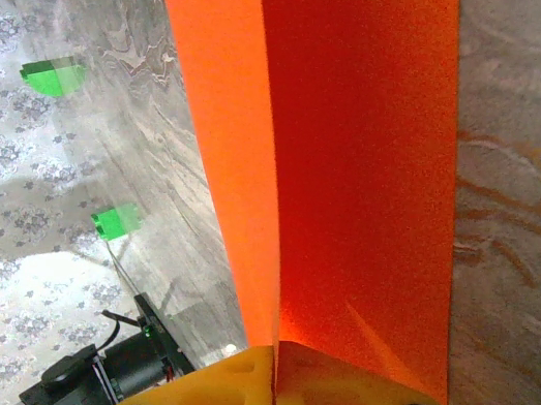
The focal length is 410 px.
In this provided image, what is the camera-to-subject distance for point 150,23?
0.153 m

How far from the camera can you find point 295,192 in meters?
0.094

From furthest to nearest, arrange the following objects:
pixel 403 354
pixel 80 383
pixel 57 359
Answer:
pixel 57 359, pixel 80 383, pixel 403 354

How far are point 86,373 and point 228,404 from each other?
40.7cm

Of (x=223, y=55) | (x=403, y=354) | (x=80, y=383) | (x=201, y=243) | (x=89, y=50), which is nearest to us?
(x=403, y=354)

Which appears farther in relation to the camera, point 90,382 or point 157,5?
point 90,382

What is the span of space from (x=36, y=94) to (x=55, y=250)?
25.6 centimetres

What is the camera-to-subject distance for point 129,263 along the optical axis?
52.4 centimetres

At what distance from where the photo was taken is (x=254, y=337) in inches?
6.81

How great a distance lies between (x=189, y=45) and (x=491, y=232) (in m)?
0.105

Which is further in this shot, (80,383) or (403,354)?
(80,383)

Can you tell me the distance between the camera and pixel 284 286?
0.110 m

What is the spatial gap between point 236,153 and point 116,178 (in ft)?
0.866

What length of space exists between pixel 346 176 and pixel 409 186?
0.014 meters

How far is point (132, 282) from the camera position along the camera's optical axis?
0.569 m

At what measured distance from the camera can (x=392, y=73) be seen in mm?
64

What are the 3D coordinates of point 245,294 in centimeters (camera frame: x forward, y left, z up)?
(16.2, 1.0, -3.7)

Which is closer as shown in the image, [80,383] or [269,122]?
[269,122]

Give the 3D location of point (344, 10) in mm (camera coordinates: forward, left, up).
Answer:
(67, -12, 31)

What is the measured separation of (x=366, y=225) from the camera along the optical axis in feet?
0.263

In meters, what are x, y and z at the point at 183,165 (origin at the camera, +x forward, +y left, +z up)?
(0.181, 0.039, 0.016)

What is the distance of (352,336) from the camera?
97 millimetres

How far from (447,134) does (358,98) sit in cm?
1.7
